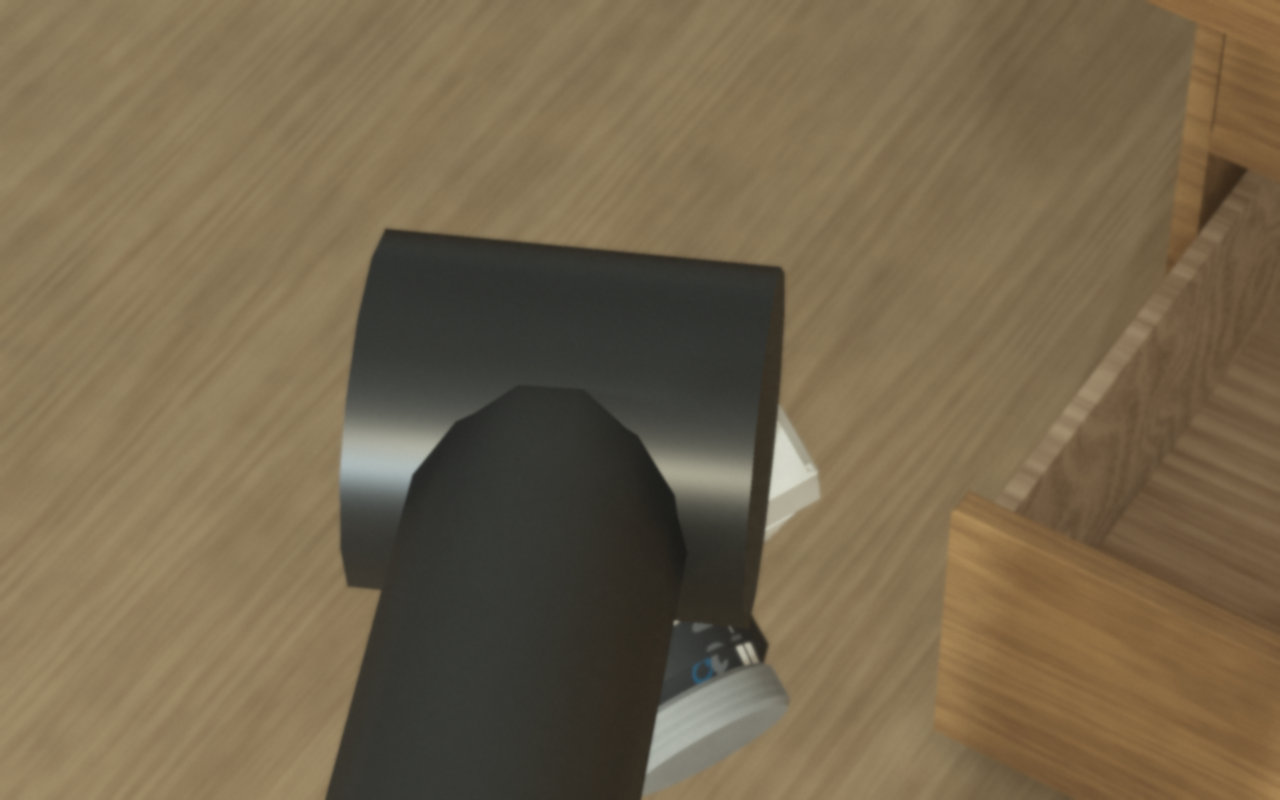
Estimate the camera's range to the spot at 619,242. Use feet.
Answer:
6.1 feet
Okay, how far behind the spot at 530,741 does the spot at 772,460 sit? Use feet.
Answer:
0.6 feet
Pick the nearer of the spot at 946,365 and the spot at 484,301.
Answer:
The spot at 484,301
